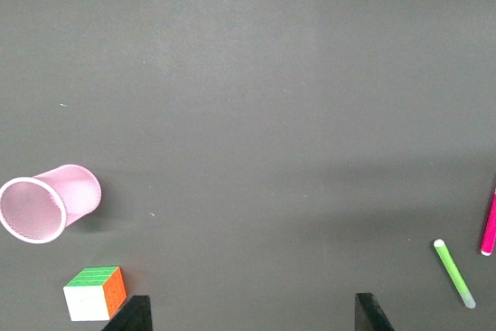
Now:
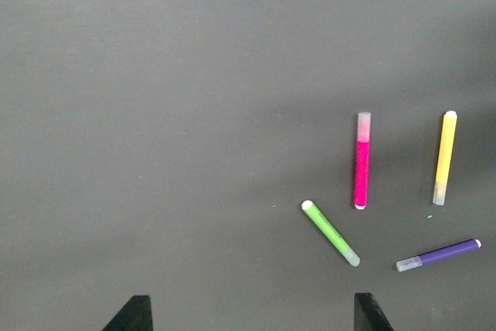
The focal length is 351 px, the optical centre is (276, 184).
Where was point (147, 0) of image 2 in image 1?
[352, 61]
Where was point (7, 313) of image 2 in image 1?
[163, 293]
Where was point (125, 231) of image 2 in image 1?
[279, 240]
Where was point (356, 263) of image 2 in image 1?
[471, 306]
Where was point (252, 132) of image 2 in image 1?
[407, 173]
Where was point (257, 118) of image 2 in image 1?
[413, 162]
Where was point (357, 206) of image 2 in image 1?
[483, 252]
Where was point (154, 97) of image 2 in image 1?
[336, 133]
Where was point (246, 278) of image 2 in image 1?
hidden
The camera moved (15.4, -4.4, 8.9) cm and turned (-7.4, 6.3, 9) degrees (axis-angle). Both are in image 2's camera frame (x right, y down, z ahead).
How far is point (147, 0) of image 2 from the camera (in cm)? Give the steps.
Match in image 1: (352, 61)
Lens distortion: small
Without the rotation = (352, 61) rotated by (7.4, -6.3, -9) degrees = (291, 2)
Parallax in x = 291 − 147 = 144 px
Pixels from centre = 291 − 276 = 15 px
Depth = (focal length × move right − pixels from centre × move ahead) / parallax = (351 × 15.4 − 15 × 8.9) / 144 = (5405.4 − 133.5) / 144 = 5271.9 / 144 = 36.6 cm
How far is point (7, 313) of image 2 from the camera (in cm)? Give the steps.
Match in image 1: (163, 293)
Lens distortion: small
Without the rotation = (163, 293) rotated by (7.4, -6.3, -9) degrees = (139, 268)
Parallax in x = 139 − 7 = 132 px
Pixels from centre = 139 − 276 = -137 px
Depth = (focal length × move right − pixels from centre × move ahead) / parallax = (351 × 15.4 − (-137) × 8.9) / 132 = (5405.4 − (-1219.3)) / 132 = 6624.7 / 132 = 50.2 cm
